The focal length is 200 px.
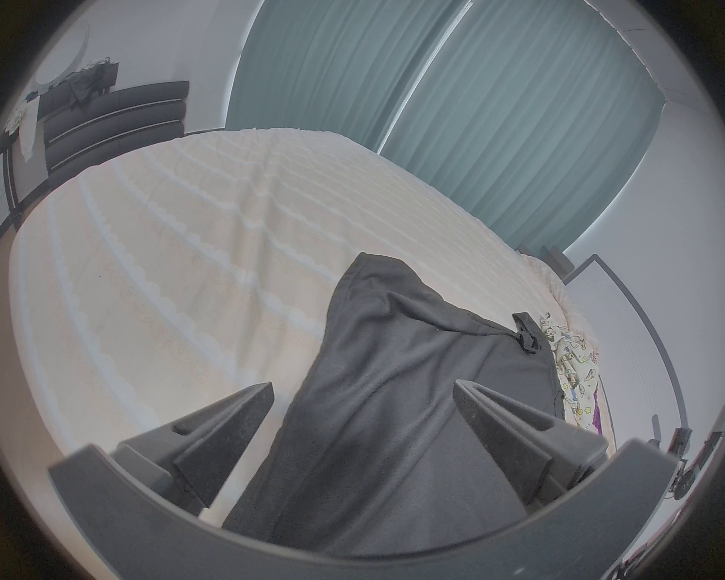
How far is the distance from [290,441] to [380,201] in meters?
0.514

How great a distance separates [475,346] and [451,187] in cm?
142.3

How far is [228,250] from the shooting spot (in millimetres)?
195

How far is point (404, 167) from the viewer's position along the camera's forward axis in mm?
1309

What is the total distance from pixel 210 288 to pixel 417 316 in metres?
0.236

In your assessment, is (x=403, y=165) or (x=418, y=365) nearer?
(x=418, y=365)

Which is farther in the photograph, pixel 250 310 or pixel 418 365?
pixel 418 365

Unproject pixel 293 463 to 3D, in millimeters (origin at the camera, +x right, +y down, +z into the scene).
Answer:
(-46, 117, 100)

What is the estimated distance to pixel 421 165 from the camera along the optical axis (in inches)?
49.69

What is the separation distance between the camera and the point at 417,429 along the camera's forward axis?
0.504ft

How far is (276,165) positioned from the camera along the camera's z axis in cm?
37.9

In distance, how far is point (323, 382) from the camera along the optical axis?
0.479 feet

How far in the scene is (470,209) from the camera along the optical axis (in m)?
1.343

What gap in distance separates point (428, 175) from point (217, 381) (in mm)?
1614

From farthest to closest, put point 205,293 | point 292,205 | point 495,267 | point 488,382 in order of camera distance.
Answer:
1. point 495,267
2. point 292,205
3. point 488,382
4. point 205,293

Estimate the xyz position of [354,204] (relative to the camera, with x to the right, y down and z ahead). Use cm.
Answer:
(-1.6, -18.5, 40.4)

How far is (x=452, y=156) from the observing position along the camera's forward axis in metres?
1.152

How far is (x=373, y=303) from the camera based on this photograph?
22.0 cm

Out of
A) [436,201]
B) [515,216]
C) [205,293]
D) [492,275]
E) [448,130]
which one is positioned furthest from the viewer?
[515,216]

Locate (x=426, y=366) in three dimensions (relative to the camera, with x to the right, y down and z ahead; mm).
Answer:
(73, 86, 206)

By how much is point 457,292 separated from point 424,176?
130.6cm

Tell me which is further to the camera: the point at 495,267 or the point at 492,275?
the point at 495,267

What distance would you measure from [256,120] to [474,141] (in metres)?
1.817
